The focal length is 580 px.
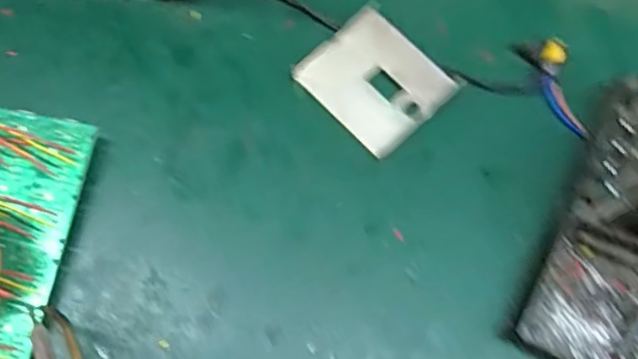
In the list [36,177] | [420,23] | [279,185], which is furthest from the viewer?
[420,23]

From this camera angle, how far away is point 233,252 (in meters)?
0.31

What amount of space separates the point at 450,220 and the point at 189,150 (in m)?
0.15

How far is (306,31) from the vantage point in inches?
14.26

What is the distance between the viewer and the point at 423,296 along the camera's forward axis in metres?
0.32

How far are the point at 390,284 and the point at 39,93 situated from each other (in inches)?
8.99

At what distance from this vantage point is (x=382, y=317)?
309 millimetres

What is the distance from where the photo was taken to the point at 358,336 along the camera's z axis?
0.30 metres

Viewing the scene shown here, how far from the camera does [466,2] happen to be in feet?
1.24

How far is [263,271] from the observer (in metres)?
0.30

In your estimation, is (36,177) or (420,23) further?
(420,23)

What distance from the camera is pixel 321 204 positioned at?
323 millimetres

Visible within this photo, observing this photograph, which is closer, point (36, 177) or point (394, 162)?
point (36, 177)

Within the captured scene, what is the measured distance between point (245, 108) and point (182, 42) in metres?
0.06

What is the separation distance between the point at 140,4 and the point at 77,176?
122 mm

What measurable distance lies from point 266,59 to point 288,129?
0.155 ft

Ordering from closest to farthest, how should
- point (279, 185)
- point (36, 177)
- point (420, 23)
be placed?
point (36, 177), point (279, 185), point (420, 23)

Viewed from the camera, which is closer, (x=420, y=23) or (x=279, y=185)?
(x=279, y=185)

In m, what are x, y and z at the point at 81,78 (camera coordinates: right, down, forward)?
(-0.140, -0.060, 0.328)

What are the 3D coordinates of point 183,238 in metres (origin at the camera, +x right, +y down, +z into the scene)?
(-0.073, 0.032, 0.306)

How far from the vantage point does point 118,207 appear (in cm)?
30.7

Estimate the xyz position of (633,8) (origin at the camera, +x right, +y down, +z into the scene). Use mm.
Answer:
(183, -100, 398)

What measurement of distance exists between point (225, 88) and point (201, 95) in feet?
0.05
